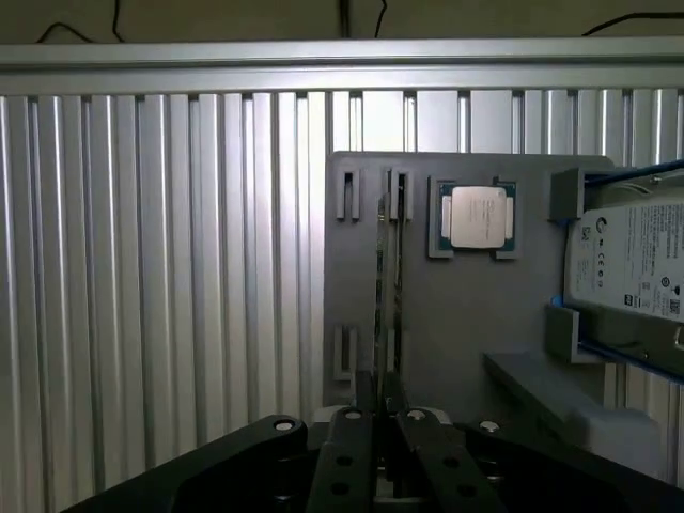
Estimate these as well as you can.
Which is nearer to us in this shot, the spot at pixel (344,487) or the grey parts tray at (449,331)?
The spot at pixel (344,487) is the nearer one.
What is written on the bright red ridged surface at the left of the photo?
The ridged surface at the left is silver, not red, and no writing can be seen on it.
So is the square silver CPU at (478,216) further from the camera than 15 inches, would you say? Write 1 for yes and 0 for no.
0
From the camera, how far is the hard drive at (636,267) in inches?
I'd estimate 8.4 inches.
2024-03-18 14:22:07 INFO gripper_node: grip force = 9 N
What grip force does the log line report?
9 N
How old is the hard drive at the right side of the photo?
The photo doesn't show clearly enough how old the hard drive is, so I can't tell.
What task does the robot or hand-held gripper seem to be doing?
It seems to be picking up or placing a thin upright computer part in a slotted grey holder.
